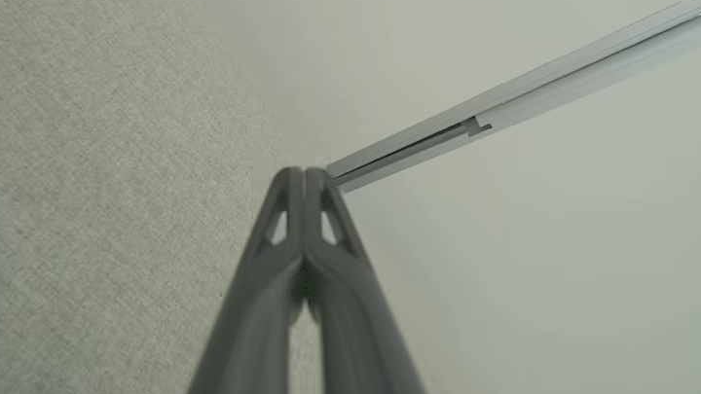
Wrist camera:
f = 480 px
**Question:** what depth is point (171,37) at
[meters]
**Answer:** 0.294 m.

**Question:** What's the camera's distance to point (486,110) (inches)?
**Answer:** Its depth is about 28.4 in.

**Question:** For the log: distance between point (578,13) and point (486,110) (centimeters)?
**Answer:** 17.6 cm or so.

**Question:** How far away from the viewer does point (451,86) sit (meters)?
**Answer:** Point (451,86) sits about 0.699 m away.

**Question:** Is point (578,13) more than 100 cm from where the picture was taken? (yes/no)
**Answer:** no

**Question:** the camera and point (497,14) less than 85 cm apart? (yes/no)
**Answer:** yes

